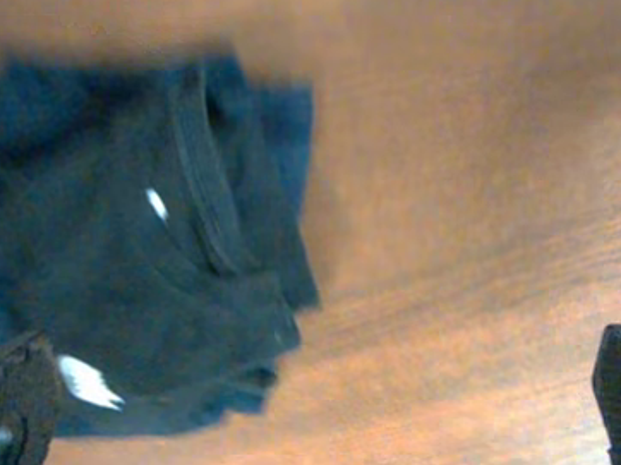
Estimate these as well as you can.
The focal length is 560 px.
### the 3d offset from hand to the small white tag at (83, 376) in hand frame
14.8 centimeters to the left, 19.0 centimeters down and 17.0 centimeters forward.

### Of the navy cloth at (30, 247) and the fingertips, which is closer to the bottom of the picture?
The fingertips.

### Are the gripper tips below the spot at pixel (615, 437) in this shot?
No.

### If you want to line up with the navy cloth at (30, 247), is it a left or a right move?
Left.

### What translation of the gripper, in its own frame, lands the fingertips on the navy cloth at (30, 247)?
18.5 centimeters to the left, 12.6 centimeters down and 21.1 centimeters forward.

